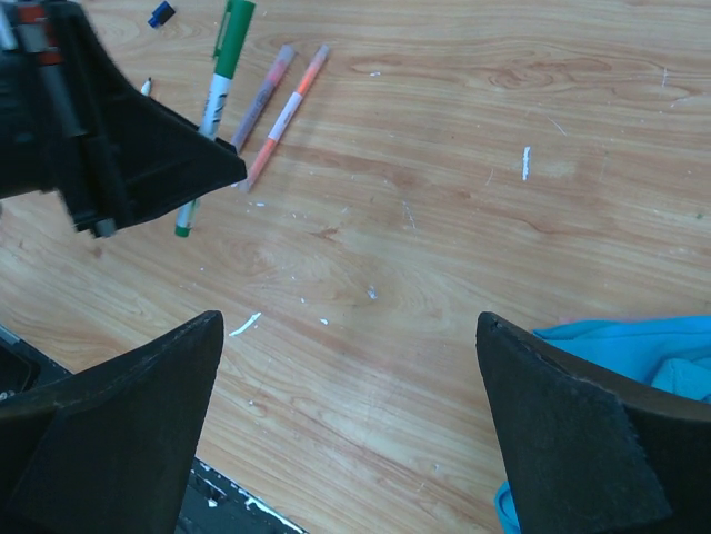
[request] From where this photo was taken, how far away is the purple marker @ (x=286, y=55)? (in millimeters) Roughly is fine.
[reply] 413 millimetres
